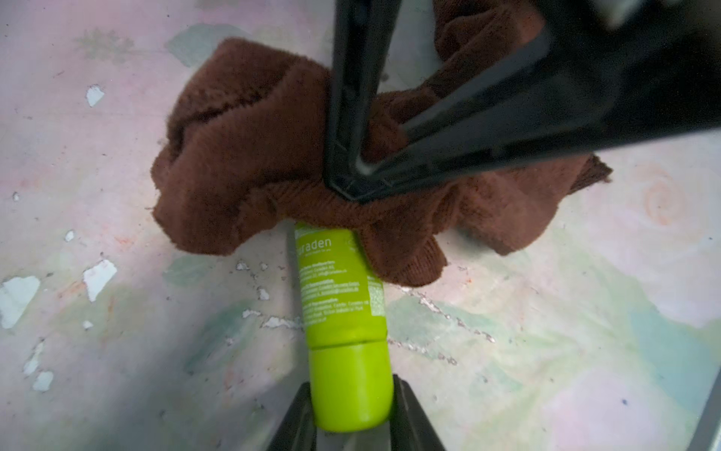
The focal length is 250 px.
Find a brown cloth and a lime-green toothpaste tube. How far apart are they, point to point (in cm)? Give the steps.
Brown cloth: pixel (236, 171), depth ~ 6.8 cm
Lime-green toothpaste tube: pixel (341, 290), depth ~ 8.6 cm
Difference across the image ~ 4.3 cm
Depth difference = 8.6 - 6.8 = 1.8 cm
Distance = sqrt(difference across the image**2 + depth difference**2) = sqrt(4.3**2 + 1.8**2) = 4.7 cm
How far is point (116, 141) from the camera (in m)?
0.125
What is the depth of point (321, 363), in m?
0.083
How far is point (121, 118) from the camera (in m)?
0.128
